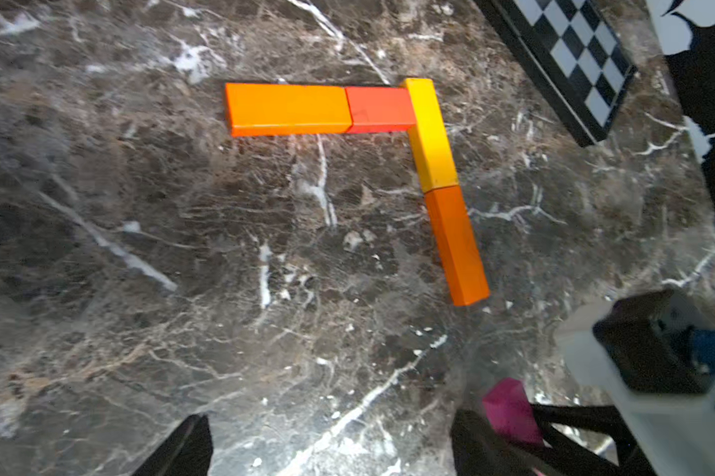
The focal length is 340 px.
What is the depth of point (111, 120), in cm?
20.0
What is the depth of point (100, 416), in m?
0.173
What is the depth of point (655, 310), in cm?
13.4
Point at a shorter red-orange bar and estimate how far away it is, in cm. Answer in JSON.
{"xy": [382, 111], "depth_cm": 26.5}
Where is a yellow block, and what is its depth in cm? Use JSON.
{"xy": [426, 136], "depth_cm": 27.9}
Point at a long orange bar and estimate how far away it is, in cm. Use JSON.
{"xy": [269, 109], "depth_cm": 22.7}
